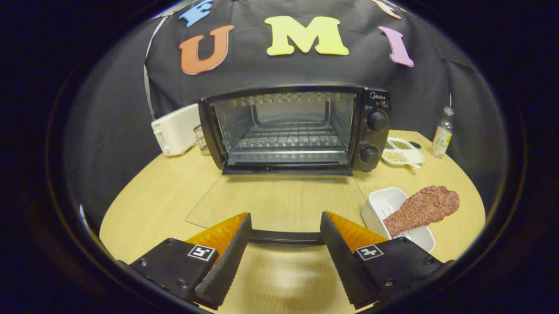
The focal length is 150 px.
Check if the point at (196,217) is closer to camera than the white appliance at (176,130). Yes.
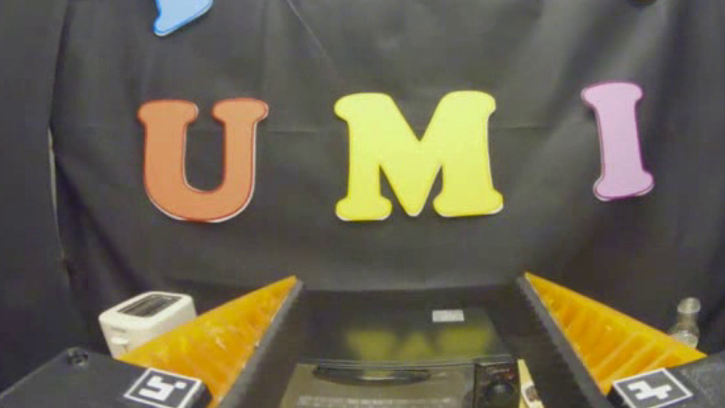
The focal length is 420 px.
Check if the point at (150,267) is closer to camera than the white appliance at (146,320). No.
